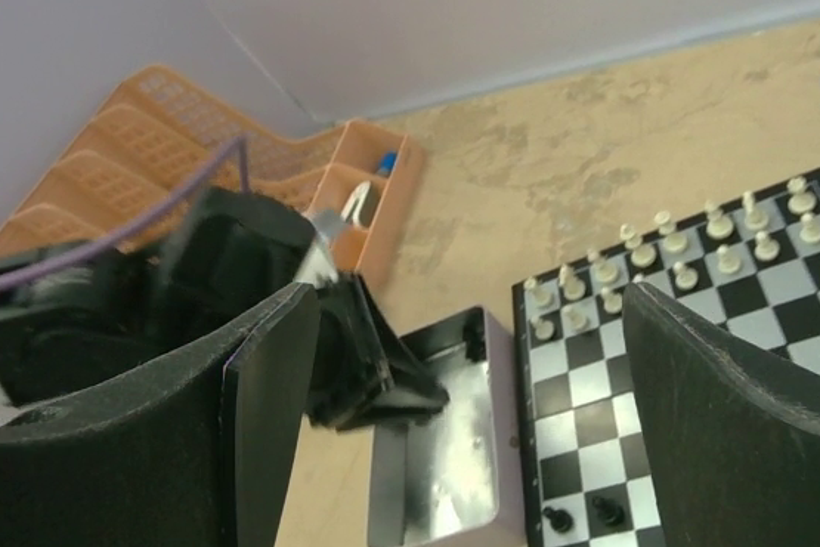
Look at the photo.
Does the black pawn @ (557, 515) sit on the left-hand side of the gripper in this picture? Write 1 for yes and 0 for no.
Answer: 0
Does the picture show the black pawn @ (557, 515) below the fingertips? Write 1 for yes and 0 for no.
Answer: 1
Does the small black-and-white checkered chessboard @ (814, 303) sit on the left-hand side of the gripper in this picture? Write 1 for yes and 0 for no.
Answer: 0
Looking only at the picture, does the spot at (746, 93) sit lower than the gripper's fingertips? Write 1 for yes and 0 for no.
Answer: 0
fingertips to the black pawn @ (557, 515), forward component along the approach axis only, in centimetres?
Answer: 3.7
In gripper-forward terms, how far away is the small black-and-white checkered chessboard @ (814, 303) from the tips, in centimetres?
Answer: 15.1
